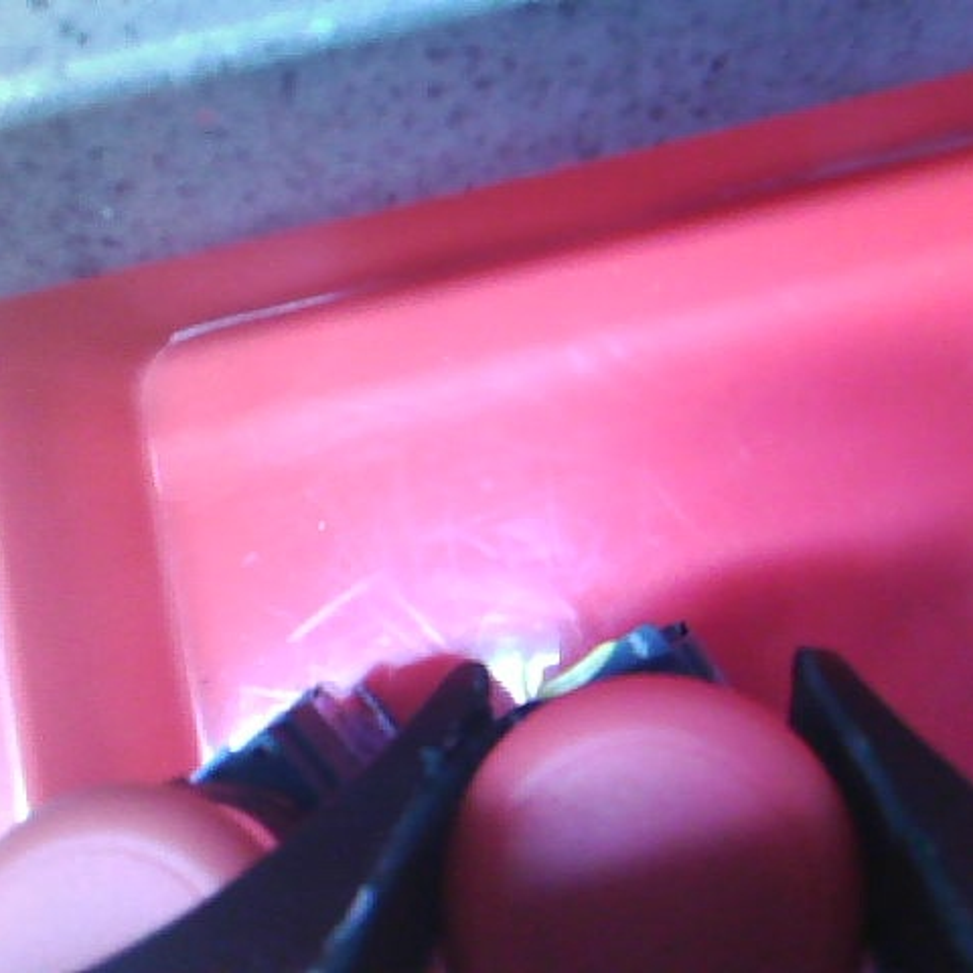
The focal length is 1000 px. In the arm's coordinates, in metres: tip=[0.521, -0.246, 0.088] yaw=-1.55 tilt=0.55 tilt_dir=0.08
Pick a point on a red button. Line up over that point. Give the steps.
Red button: pixel (655, 832)
Spot straight below the gripper: (662, 737)
Error right in the image ≈ 0.001 m
Error up in the image ≈ -0.005 m
Image right, in the arm's axes = (cos(yaw), sin(yaw)) = (cos(-1.55), sin(-1.55)) = (0.021, -1.000)
Image up, in the arm's axes = (-sin(yaw), cos(yaw)) = (1.000, 0.021)
Move = error right × image right + error up × image up = 0.001 × (0.021, -1.000) + (-0.005) × (1.000, 0.021) = (-0.005, -0.001) m
Target = tip + move = (0.521, -0.246) + (-0.005, -0.001) = (0.516, -0.247) m
Distance to move = √((-0.005)² + (-0.001)²) = 0.005 m
Already lined up (within 0.02 m)? 0.005 < 0.02, so yes
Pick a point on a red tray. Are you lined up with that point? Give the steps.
Red tray: pixel (805, 384)
Spot straight below the gripper: (662, 737)
Error right in the image ≈ 0.025 m
Error up in the image ≈ 0.056 m
Image right, in the arm's axes = (cos(yaw), sin(yaw)) = (cos(-1.55), sin(-1.55)) = (0.021, -1.000)
Image up, in the arm's axes = (-sin(yaw), cos(yaw)) = (1.000, 0.021)
Move = error right × image right + error up × image up = 0.025 × (0.021, -1.000) + 0.056 × (1.000, 0.021) = (0.057, -0.024) m
Target = tip + move = (0.521, -0.246) + (0.057, -0.024) = (0.578, -0.270) m
Distance to move = √(0.057² + (-0.024)²) = 0.062 m
Lined up (within 0.02 m)? 0.062 ≥ 0.02, so no
